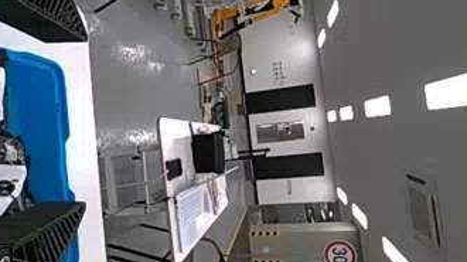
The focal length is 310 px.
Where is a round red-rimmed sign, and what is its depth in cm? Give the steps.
Pixel: (340, 251)
Opposite edges: (324, 254), (357, 254)
Size in pixels = 357 - 324 = 33 px
True size ~ 45.1 cm
Depth = focal length * true size / size in pixels = 310 * 45.1 / 33 = 423.7 cm
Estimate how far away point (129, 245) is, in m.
2.22
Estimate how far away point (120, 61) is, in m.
2.52
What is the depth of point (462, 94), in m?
2.56
